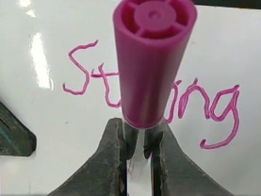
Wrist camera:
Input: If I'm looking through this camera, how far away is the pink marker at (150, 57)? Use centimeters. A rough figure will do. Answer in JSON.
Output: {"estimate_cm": 6}
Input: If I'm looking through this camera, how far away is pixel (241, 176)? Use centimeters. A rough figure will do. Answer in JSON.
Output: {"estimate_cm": 19}
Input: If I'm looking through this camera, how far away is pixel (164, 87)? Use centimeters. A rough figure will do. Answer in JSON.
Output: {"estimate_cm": 8}
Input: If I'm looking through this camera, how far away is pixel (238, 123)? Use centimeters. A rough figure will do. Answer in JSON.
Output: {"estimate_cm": 18}
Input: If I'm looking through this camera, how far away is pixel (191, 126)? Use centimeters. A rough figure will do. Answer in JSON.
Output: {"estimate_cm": 19}
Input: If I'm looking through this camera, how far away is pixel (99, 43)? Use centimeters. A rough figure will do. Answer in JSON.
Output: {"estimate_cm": 20}
